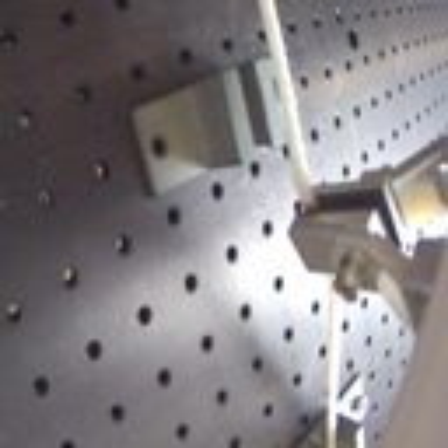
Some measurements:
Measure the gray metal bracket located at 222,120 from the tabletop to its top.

about 1.2 inches

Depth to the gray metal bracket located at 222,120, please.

about 5.8 inches

